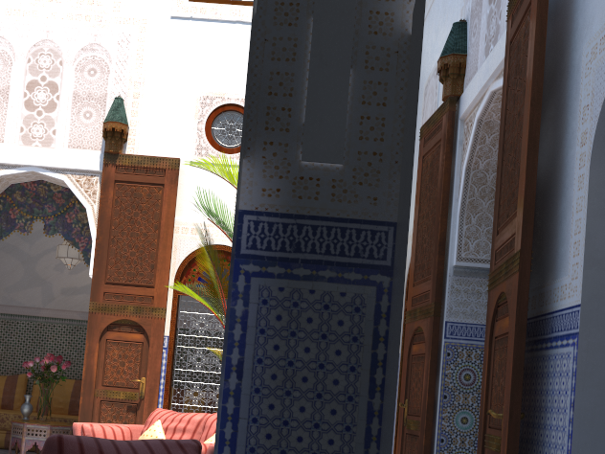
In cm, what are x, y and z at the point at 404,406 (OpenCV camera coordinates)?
(60, 105, 486)

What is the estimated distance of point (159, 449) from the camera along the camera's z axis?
243 centimetres

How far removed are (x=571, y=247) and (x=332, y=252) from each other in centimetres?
139

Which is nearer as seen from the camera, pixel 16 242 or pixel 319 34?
pixel 319 34

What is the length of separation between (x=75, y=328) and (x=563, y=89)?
6.41 m

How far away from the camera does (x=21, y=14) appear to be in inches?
260

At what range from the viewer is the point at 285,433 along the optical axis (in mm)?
1588

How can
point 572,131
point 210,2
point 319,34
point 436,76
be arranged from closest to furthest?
point 319,34 → point 572,131 → point 436,76 → point 210,2

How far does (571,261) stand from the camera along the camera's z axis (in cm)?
277

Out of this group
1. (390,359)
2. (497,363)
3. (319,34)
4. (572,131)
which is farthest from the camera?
(497,363)

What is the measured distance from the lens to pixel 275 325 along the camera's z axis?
163 centimetres

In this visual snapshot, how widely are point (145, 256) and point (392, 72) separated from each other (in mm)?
4713

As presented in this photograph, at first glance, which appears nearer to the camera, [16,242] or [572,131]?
[572,131]

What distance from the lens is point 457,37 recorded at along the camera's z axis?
190 inches

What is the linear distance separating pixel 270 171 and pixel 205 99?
16.3 feet

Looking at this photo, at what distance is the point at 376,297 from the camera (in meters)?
1.65

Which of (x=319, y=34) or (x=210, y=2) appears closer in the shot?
(x=319, y=34)

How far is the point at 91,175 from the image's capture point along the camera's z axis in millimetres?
6381

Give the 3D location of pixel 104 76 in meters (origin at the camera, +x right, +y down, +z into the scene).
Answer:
(-1.51, -1.14, 6.54)

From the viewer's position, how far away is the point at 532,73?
304cm

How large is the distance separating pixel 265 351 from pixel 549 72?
209 centimetres

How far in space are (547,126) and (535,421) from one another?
108cm

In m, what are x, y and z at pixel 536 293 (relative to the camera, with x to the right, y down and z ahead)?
(0.84, 0.24, 3.08)
